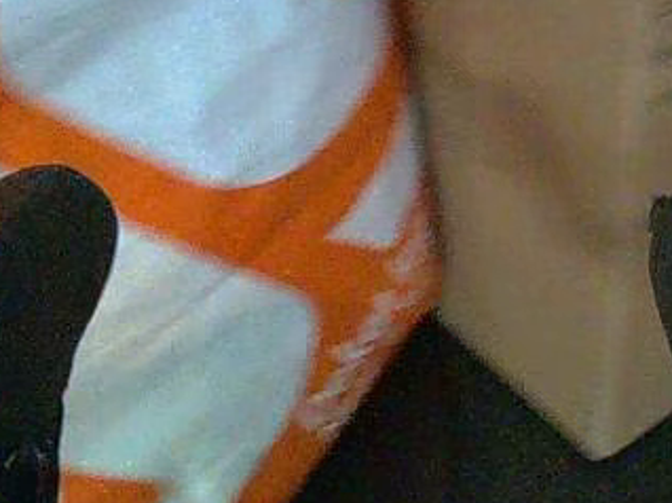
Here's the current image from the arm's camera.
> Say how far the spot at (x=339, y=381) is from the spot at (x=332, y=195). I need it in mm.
82
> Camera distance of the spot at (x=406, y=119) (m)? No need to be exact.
0.30
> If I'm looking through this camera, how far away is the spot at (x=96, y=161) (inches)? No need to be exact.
8
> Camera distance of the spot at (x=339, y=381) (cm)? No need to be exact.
33
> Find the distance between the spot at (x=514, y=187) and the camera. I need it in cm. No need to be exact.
33
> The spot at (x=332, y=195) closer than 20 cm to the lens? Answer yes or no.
no
